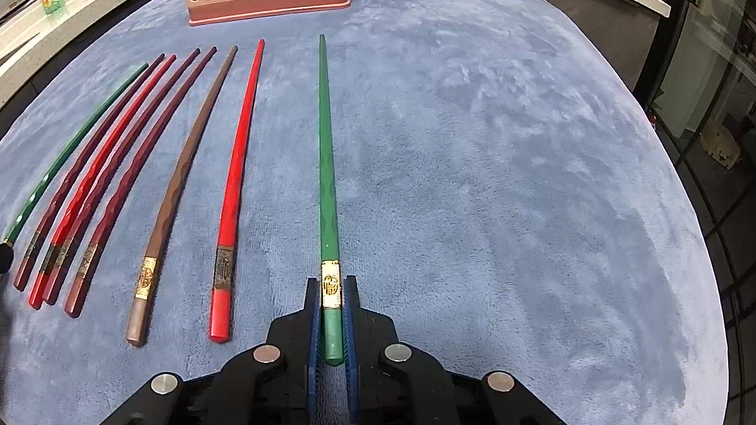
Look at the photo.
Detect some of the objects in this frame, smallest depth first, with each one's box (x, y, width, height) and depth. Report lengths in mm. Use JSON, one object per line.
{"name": "brown chopstick", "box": [125, 46, 112, 300], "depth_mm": 114}
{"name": "red chopstick", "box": [209, 39, 55, 304], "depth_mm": 135}
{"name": "red chopstick", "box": [29, 55, 147, 254], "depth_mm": 176}

